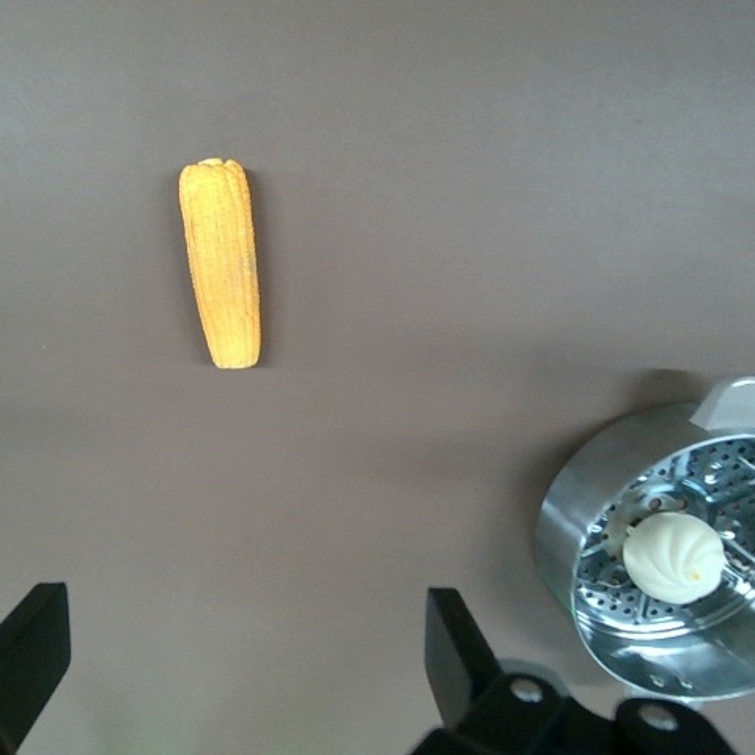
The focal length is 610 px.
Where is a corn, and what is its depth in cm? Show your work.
Pixel: (214, 195)
Opposite edges: (210, 159), (233, 367)
Size in the image = √((233 − 210)² + (367 − 159)²) = 209 px
Actual size ≈ 15.3 cm
Depth = focal length × actual size / size in the image = 610 × 15.3 / 209 = 44.7 cm
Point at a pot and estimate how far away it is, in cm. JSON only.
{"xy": [710, 460], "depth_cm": 52.8}
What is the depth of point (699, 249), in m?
0.479
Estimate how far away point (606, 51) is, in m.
0.439
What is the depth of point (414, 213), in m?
0.471
